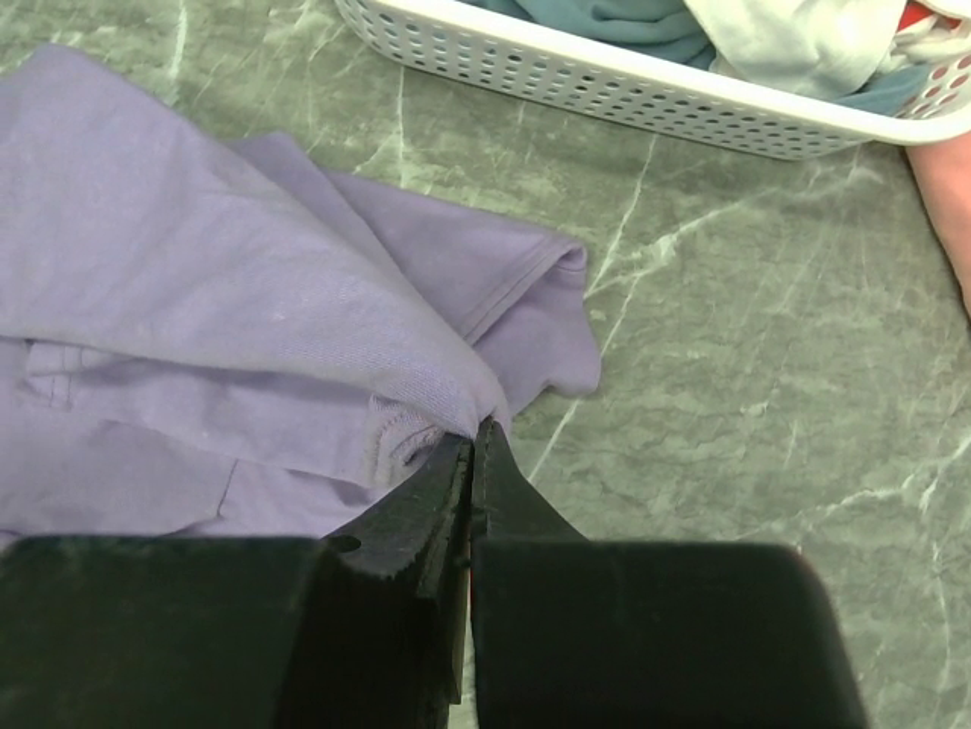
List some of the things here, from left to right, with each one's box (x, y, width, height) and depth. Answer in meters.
1. white plastic laundry basket: [335, 0, 636, 159]; 0.256 m
2. white cloth: [686, 0, 220, 100]; 0.283 m
3. teal cloth: [834, 64, 98, 51]; 0.291 m
4. white cloth: [877, 0, 94, 74]; 0.298 m

